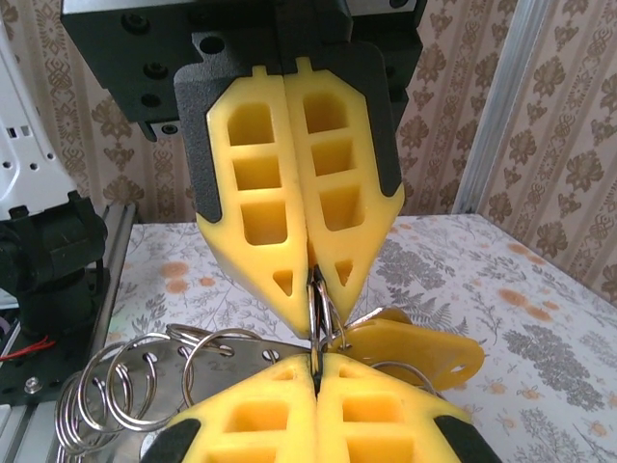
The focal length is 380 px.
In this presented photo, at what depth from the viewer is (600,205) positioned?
624 mm

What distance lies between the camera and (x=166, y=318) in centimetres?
44.0

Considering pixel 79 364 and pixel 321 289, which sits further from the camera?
pixel 79 364

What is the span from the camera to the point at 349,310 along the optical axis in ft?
0.302

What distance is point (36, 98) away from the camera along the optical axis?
1.863ft

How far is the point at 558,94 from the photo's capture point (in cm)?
69.0

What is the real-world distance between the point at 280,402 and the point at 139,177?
2.240 feet

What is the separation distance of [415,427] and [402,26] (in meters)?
0.117

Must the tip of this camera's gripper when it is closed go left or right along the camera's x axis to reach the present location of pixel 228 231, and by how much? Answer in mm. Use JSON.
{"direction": "left", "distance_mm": 21}

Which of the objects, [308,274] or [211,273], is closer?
[308,274]

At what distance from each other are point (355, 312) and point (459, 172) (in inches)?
21.07

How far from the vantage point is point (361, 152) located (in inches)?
3.64

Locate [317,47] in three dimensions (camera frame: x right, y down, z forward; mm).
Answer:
(2, -45, 93)

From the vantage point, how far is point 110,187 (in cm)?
66.3

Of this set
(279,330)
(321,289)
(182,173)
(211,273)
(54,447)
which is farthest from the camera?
(182,173)

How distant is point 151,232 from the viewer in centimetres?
60.9

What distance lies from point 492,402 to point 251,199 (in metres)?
0.404

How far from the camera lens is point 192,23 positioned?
0.094 m

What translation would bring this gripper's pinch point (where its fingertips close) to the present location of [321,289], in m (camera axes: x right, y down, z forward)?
(0.001, -0.022, -0.004)

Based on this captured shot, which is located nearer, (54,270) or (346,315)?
(346,315)

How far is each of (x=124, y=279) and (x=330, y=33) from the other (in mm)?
490

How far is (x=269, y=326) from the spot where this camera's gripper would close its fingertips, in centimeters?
36.8

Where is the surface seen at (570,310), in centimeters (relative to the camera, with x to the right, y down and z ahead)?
(38.1, 11.6, 54.8)

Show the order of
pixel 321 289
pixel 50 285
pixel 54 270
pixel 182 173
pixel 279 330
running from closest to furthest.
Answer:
pixel 321 289
pixel 54 270
pixel 50 285
pixel 279 330
pixel 182 173

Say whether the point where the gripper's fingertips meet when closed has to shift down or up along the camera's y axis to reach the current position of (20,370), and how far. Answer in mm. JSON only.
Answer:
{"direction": "down", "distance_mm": 94}

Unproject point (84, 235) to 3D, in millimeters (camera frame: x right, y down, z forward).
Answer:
(-214, 4, 352)

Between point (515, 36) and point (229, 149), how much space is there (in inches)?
33.53
